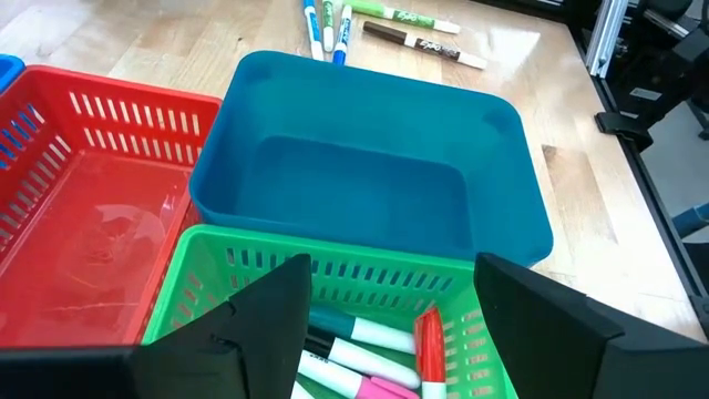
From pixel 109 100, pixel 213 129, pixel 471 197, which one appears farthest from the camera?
pixel 471 197

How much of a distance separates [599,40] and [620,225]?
253 millimetres

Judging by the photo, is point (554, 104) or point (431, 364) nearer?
point (431, 364)

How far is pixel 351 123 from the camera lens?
0.877 ft

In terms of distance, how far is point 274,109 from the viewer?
0.258 metres

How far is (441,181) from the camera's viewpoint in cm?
28.3

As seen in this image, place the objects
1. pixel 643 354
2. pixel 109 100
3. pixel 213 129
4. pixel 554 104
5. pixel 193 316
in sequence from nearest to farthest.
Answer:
1. pixel 643 354
2. pixel 193 316
3. pixel 213 129
4. pixel 109 100
5. pixel 554 104

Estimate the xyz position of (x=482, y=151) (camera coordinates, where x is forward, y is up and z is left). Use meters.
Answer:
(0.267, 0.038, -0.094)

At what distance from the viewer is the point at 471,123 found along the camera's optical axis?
261mm

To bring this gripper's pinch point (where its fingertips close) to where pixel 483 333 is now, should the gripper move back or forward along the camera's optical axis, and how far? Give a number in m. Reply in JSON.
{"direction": "forward", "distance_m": 0.064}

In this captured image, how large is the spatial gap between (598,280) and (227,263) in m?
0.256

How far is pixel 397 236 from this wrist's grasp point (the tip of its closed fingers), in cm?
14.1

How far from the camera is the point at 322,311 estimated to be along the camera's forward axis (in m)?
0.198

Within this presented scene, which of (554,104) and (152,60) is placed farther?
(554,104)

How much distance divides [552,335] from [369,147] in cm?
22.6

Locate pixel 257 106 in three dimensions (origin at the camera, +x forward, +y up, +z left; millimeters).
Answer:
(248, 66, 69)

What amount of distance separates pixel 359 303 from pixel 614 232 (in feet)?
0.740

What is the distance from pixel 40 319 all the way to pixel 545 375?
0.758 ft

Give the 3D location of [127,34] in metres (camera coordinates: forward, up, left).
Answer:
(0.313, 0.148, 0.202)

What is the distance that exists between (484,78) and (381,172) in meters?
0.186

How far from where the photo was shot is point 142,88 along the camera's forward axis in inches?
8.14

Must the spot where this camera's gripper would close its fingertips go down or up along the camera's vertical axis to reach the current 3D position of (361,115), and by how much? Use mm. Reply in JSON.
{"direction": "up", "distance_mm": 82}

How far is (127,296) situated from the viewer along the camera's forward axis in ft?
0.643

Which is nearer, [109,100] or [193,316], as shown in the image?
[193,316]

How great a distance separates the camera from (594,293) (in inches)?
9.98

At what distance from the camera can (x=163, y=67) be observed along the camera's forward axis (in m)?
0.300

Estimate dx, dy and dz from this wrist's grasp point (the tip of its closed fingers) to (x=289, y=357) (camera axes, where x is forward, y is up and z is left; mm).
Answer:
(-25, -17, 26)
